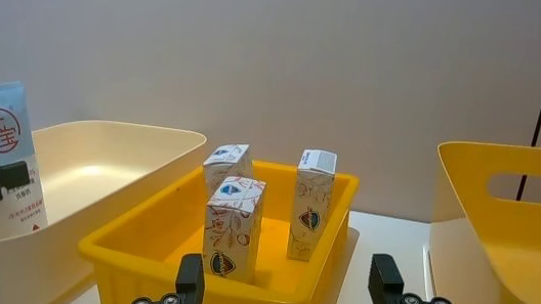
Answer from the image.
Length of the small white carton at (315, 183)? (in inches)
4.4 inches
Looking at the picture, what's the actual width of the small white carton at (315, 183)? (in inches)
1.3 inches
Need depth of the small white carton at (315, 183) from the camera. (in inches)
14.6 inches
